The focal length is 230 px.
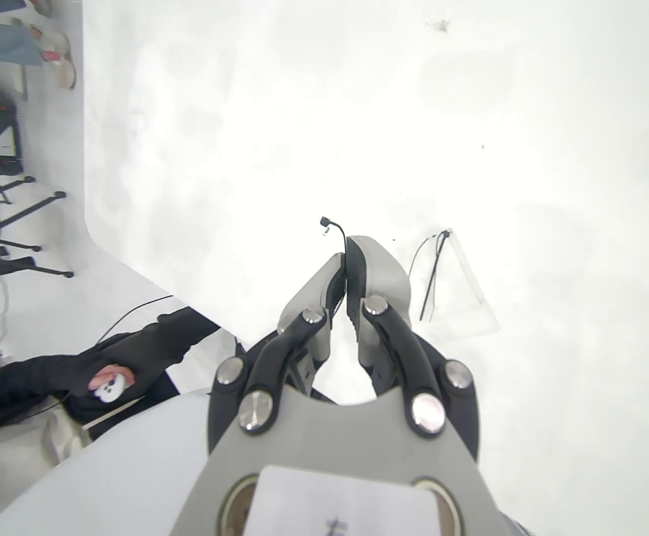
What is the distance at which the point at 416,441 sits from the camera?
5.3 cm

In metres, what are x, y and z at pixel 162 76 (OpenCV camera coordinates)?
(-0.243, -0.233, 0.303)

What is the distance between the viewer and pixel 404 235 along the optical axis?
230 millimetres

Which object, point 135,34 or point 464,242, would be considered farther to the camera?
point 135,34

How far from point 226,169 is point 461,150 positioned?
0.27 metres

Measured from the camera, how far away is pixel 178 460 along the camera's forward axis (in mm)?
267

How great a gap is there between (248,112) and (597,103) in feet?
1.06

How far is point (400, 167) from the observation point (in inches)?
8.71

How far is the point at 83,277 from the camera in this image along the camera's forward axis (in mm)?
1760

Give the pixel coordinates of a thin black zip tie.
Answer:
(326, 221)

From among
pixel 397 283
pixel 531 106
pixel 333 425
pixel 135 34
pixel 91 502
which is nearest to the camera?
pixel 333 425

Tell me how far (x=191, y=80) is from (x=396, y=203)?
0.30 meters

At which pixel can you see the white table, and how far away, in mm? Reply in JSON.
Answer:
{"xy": [355, 101], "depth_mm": 225}

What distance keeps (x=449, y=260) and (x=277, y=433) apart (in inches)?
8.11

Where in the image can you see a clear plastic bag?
[457, 289]

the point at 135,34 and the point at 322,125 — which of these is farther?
the point at 135,34

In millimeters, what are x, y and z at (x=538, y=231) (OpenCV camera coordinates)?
(165, -17, 191)

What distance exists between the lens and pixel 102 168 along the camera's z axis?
38.2cm

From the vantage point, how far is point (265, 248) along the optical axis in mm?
293

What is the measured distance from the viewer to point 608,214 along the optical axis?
17.4cm
